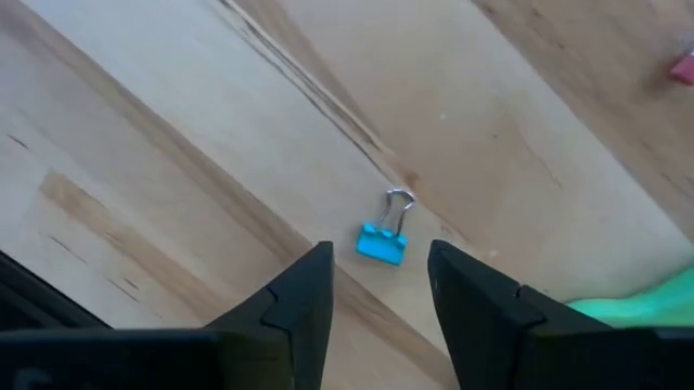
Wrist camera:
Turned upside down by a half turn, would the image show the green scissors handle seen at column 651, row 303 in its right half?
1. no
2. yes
1.
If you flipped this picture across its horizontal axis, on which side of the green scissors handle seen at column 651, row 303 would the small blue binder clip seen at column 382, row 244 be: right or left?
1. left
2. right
1.
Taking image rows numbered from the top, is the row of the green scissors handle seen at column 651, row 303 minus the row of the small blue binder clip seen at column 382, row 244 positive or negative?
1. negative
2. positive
2.
